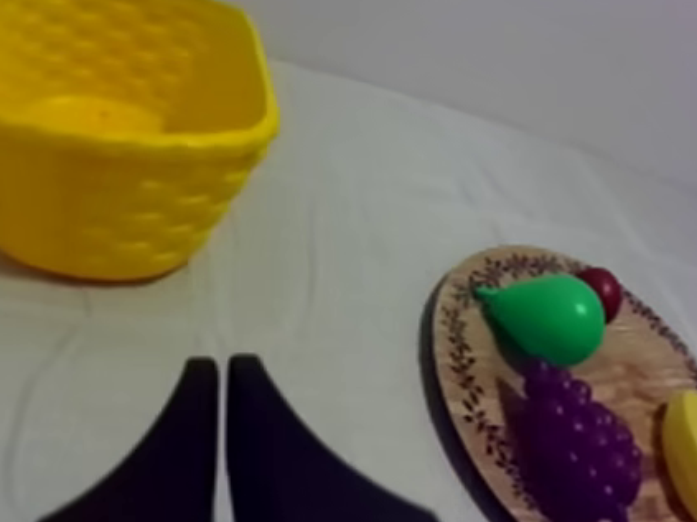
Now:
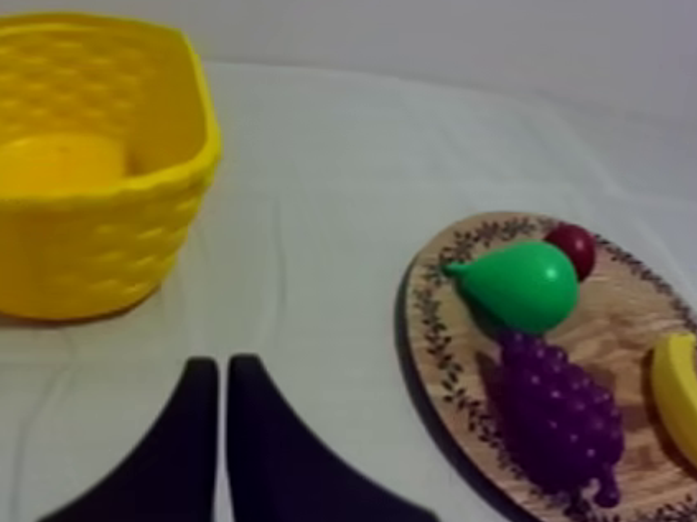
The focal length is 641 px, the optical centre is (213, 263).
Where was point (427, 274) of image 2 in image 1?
[456, 293]
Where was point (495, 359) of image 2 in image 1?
[515, 389]
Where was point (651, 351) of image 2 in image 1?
[664, 405]
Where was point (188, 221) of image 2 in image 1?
[232, 195]
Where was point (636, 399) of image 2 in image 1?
[646, 450]
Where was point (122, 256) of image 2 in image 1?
[160, 218]
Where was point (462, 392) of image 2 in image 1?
[482, 415]
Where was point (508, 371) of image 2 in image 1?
[530, 400]
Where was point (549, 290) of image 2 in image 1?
[577, 325]
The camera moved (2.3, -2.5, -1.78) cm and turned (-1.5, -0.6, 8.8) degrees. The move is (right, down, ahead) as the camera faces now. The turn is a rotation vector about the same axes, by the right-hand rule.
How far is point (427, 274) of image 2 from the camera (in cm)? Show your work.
Match in image 1: (456, 293)
Lens distortion: too large to triangulate
Depth by eye ≈ 45.6 cm
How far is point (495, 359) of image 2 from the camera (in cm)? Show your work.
Match in image 1: (515, 389)
Lens distortion: too large to triangulate
Depth by eye ≈ 41.3 cm
